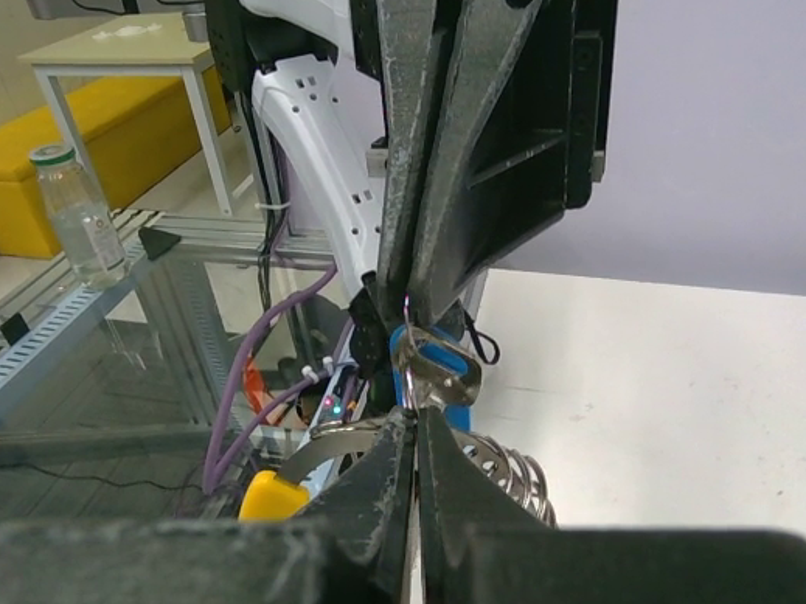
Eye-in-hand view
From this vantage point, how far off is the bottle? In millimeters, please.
693

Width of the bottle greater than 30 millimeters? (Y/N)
Y

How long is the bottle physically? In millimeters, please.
169

